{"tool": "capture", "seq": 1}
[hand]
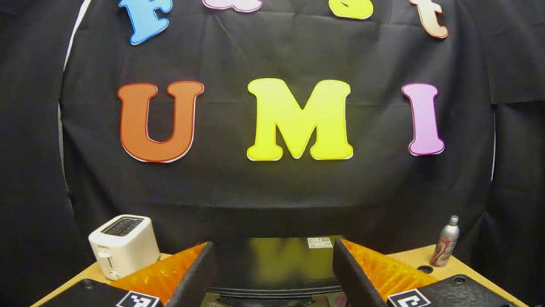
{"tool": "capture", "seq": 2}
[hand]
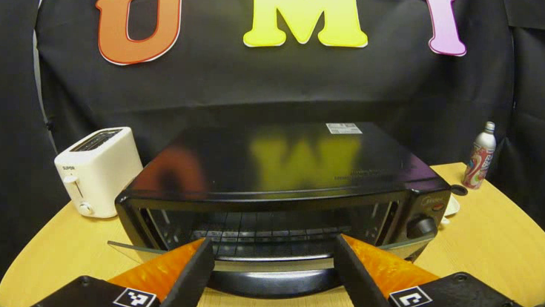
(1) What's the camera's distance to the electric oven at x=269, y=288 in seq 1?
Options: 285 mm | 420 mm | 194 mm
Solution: 285 mm
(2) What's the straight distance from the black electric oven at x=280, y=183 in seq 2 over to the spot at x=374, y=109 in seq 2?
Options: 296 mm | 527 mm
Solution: 527 mm
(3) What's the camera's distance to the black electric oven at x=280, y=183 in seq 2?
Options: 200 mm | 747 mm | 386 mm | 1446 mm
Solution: 200 mm
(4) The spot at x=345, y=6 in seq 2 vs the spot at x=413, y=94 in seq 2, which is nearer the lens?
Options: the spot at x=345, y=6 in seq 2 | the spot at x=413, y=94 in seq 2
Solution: the spot at x=345, y=6 in seq 2
